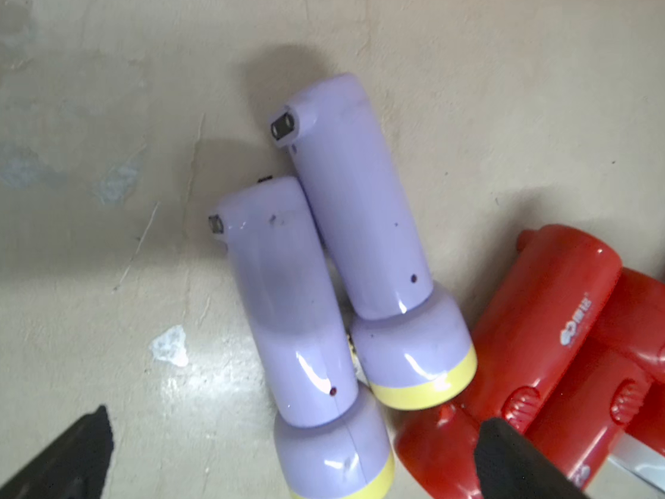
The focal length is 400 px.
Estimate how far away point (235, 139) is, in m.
0.170
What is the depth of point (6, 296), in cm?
16.2
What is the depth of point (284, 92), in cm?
17.2
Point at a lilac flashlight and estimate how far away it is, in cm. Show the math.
Pixel: (407, 332)
Opposite edges: (304, 91), (438, 403)
Apparent size = sqrt((438 - 304)^2 + (403 - 91)^2) = 340 px
Physical size: about 11.8 cm
Distance from the camera = focal length * physical size / apparent size = 400 * 11.8 / 340 = 13.9 cm
